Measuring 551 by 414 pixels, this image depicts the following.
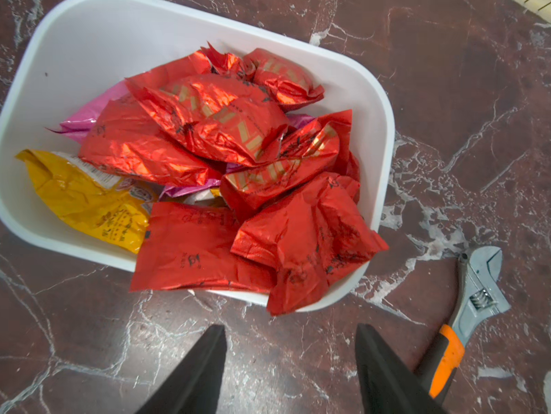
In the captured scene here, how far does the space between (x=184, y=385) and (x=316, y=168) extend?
0.117 meters

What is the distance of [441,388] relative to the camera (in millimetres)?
189

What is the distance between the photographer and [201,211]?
15.5 cm

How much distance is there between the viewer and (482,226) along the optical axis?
21.5 centimetres

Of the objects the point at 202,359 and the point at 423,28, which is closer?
the point at 202,359

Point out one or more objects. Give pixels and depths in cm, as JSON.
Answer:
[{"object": "wrench", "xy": [472, 297], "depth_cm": 20.0}, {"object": "storage box", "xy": [89, 53], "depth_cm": 18.0}]

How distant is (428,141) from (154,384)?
32.2 cm

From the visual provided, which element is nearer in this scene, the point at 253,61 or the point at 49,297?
the point at 253,61

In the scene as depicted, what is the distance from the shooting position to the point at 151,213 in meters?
0.153

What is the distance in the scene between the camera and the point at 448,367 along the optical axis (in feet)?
0.626

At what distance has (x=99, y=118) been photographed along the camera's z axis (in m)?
0.147

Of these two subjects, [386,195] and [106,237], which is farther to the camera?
[386,195]

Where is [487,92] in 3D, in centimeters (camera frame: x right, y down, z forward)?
(22.1, -11.1, 22.7)

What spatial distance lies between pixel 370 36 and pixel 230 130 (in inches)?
8.06

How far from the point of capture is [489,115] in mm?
225

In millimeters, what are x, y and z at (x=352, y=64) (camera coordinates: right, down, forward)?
(54, -93, 158)

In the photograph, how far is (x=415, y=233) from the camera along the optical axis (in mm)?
214

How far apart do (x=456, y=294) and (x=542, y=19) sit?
29.9 cm
